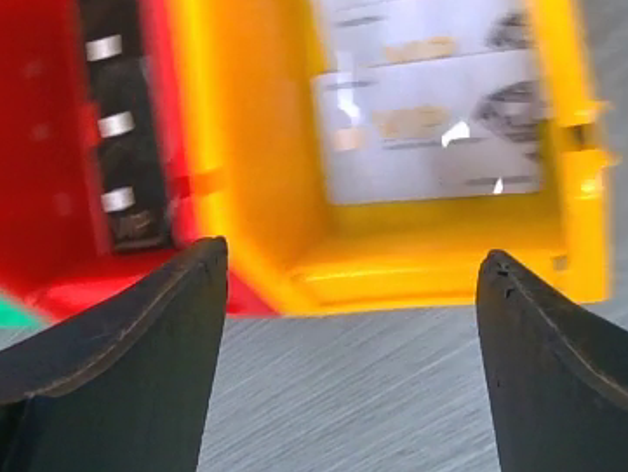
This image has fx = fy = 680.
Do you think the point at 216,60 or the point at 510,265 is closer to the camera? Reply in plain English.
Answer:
Looking at the point at 216,60 and the point at 510,265, what sits nearer the lens is the point at 510,265.
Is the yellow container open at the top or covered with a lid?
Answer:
It is open at the top, with its contents visible.
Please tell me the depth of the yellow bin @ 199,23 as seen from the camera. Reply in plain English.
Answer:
The estimated depth of the yellow bin @ 199,23 from the camera is 21.4 cm.
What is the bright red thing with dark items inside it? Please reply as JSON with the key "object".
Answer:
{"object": "plastic bin"}
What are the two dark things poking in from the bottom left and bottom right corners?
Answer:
the gripper's fingers
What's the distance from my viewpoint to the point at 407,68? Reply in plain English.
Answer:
Seen from the camera, the point at 407,68 lies at a depth of 26.1 cm.
